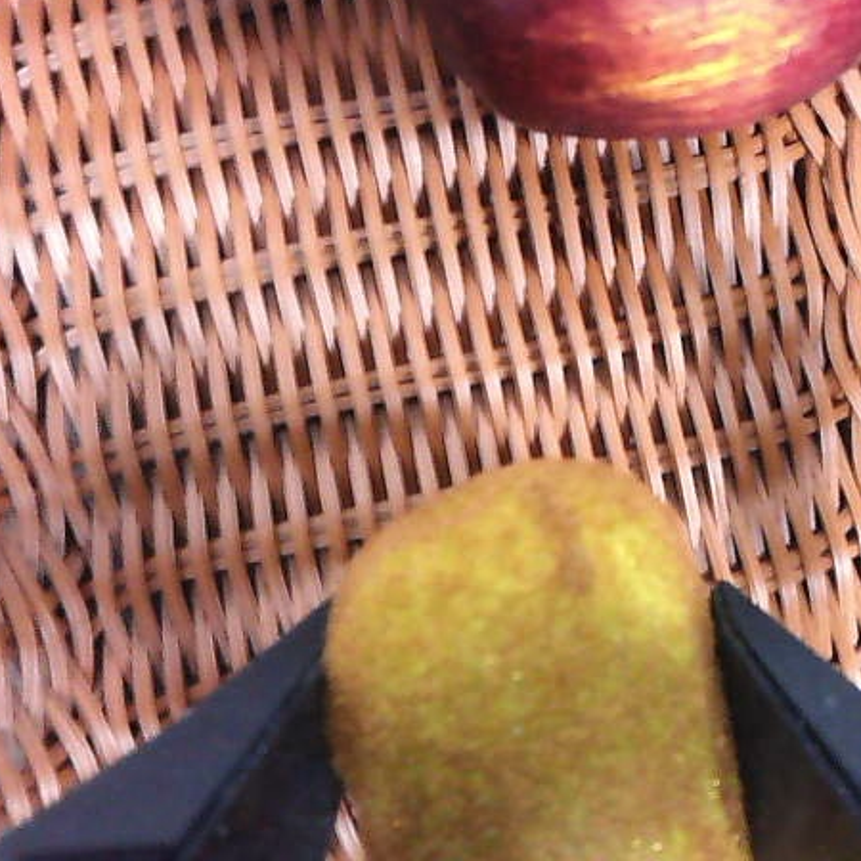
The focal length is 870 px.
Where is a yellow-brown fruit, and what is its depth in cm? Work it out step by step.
Position in the image: (536, 659)
Opposite edges: (324, 660), (716, 660)
Apparent size = 716 - 324 = 392 px
Actual size: about 4.5 cm
Depth = focal length * actual size / apparent size = 870 * 4.5 / 392 = 10.0 cm
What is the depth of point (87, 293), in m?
0.14
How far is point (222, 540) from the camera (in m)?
0.14
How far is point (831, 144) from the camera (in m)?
0.14
